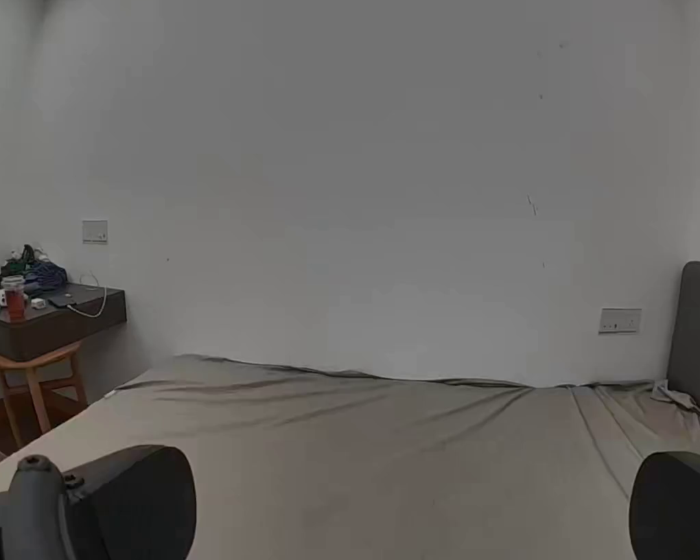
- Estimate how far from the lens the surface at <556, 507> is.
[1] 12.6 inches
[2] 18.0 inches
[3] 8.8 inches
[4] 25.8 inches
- [4]
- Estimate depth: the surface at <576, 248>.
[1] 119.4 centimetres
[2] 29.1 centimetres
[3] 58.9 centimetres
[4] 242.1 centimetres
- [1]
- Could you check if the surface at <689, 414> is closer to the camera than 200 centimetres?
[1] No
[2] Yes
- [2]
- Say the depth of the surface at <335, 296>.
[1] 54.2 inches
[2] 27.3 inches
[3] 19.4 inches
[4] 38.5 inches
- [1]
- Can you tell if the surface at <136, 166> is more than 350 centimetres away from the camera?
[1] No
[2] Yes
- [1]
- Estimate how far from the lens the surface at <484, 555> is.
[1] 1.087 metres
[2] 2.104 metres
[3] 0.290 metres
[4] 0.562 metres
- [4]
